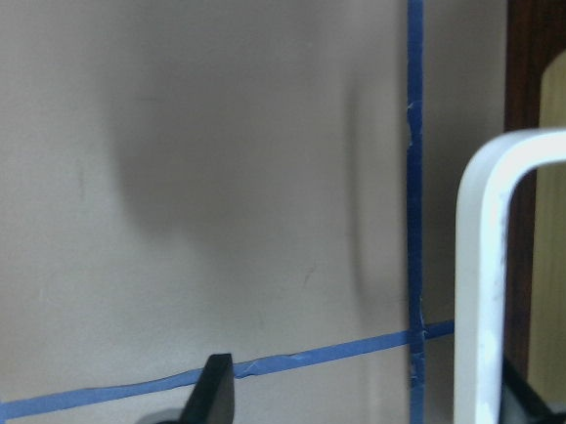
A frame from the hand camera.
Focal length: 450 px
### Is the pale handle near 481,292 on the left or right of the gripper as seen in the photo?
right

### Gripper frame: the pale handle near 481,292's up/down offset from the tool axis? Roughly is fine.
up: 3 cm

